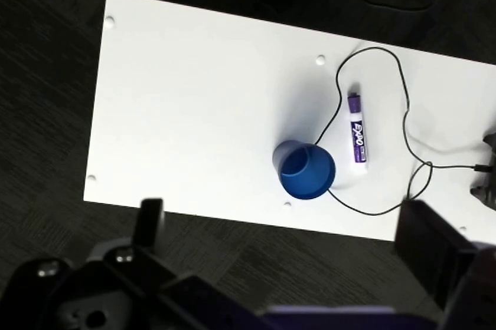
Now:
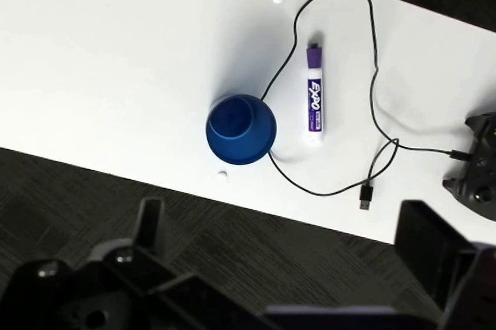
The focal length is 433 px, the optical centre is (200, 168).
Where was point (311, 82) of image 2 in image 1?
[354, 123]
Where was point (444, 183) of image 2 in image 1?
[472, 191]
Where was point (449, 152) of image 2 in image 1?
[473, 167]
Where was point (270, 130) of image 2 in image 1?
[329, 168]
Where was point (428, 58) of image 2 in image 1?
[446, 93]
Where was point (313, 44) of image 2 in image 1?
[353, 93]
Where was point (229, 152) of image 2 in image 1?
[299, 189]
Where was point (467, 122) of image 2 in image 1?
[485, 140]
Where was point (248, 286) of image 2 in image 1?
[293, 293]
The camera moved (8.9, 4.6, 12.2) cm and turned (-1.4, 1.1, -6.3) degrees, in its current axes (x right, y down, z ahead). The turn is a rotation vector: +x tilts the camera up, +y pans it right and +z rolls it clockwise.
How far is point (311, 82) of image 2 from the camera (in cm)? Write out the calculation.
Match in image 1: (354, 123)
Lens distortion: small
Corrected for the turn = (354, 123) rotated by (1.4, -1.1, 6.3) degrees = (350, 129)
Shift in y = 129 - 82 = 47 px
Pixels from centre = 129 - 168 = -39 px
Depth = (focal length * move down - pixels from centre * move ahead) / shift = (433 * 4.6 - (-39) * 12.2) / 47 = (1991.8 - (-475.8)) / 47 = 2467.6 / 47 = 52.5 cm
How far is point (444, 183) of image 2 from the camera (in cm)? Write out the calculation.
Match in image 1: (472, 191)
Lens distortion: small
Corrected for the turn = (472, 191) rotated by (1.4, -1.1, 6.3) degrees = (457, 209)
Shift in y = 209 - 183 = 26 px
Pixels from centre = 209 - 168 = 41 px
Depth = (focal length * move down - pixels from centre * move ahead) / shift = (433 * 4.6 - 41 * 12.2) / 26 = (1991.8 - 500.2) / 26 = 1491.6 / 26 = 57.4 cm
